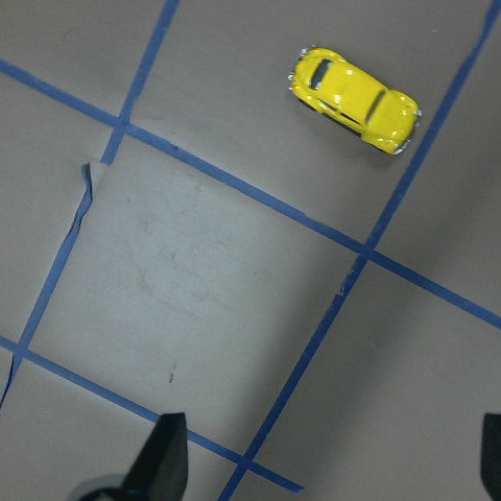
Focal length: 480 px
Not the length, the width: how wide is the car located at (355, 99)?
Approximately 42 millimeters.
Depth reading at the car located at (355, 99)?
377 millimeters or so.
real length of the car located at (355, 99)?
I'd put the car located at (355, 99) at 109 millimeters.
